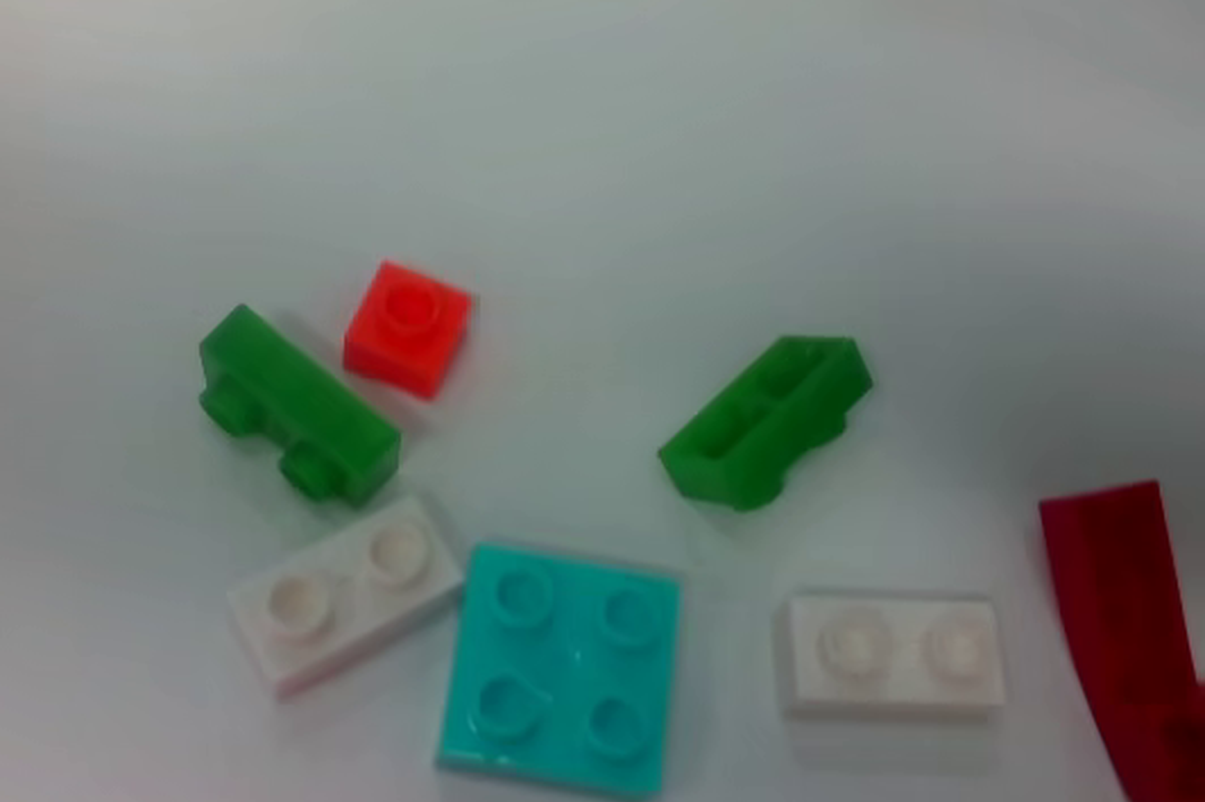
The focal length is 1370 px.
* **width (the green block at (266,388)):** 1.3 cm
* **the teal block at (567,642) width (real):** 3.1 cm
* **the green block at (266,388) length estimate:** 3.4 cm
